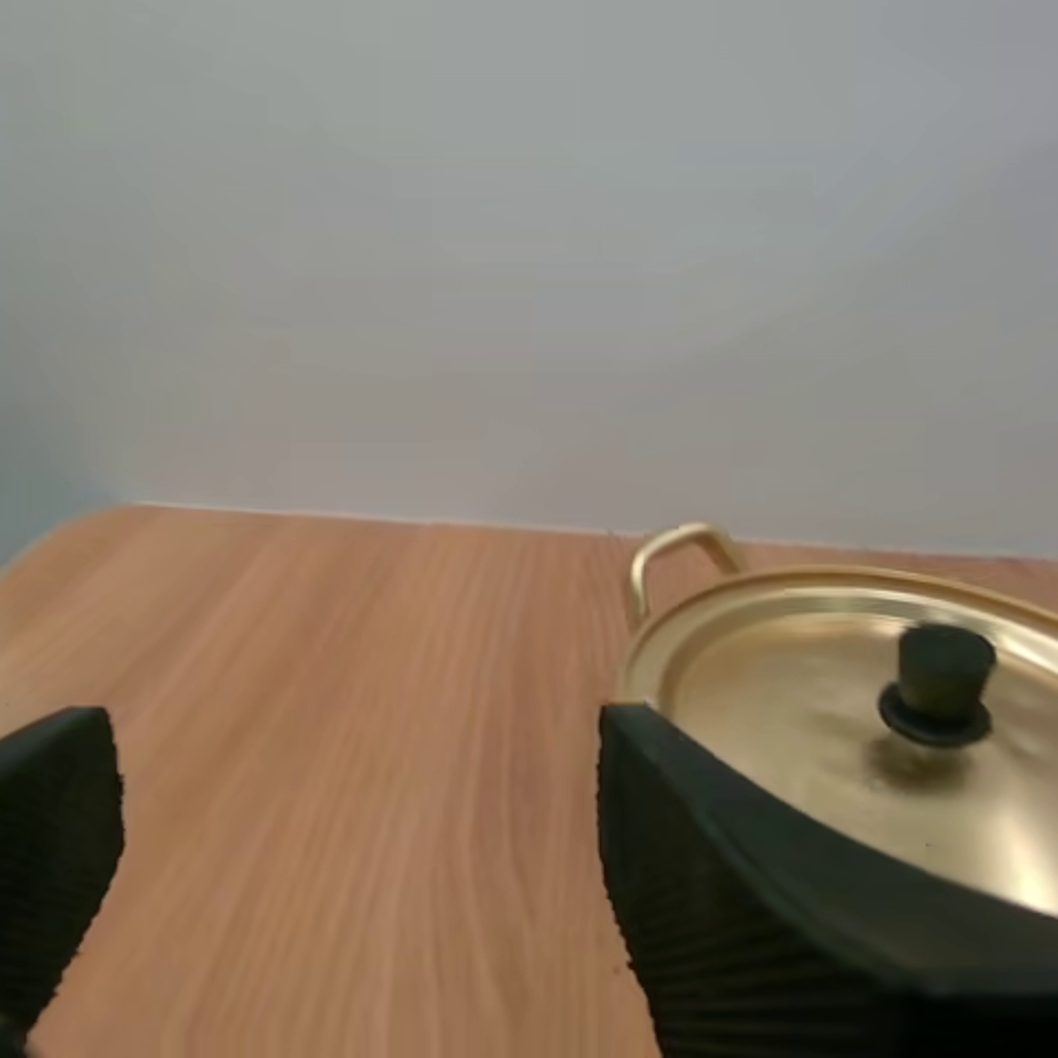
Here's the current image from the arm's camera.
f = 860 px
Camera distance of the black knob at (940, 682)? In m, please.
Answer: Approx. 0.218 m.
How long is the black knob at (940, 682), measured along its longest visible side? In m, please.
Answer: Approx. 0.032 m.
